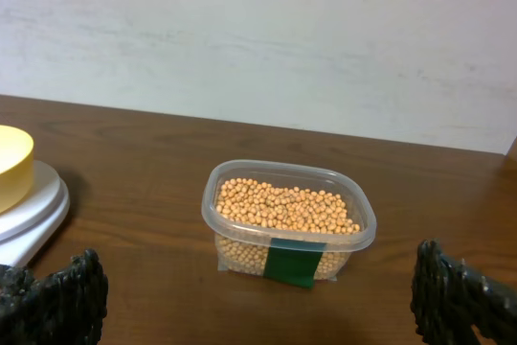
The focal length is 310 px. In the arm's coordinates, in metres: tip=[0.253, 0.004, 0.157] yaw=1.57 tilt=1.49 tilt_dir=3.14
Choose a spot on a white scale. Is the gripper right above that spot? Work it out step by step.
White scale: pixel (3, 240)
Spot straight below the gripper: below the image
Error right in the image ≈ -0.205 m
Error up in the image ≈ 0.136 m
Image right, in the arm's axes = (cos(yaw), sin(yaw)) = (cos(1.57), sin(1.57)) = (0.001, 1.000)
Image up, in the arm's axes = (-sin(yaw), cos(yaw)) = (-1.000, 0.001)
Move = error right · image right + error up · image up = -0.205 · (0.001, 1.000) + 0.136 · (-1.000, 0.001) = (-0.136, -0.205) m
Target = tip + move = (0.253, 0.004) + (-0.136, -0.205) = (0.117, -0.201) m
Distance to move = √((-0.136)² + (-0.205)²) = 0.246 m
Lined up (within 0.02 m)? 0.246 ≥ 0.02, so no
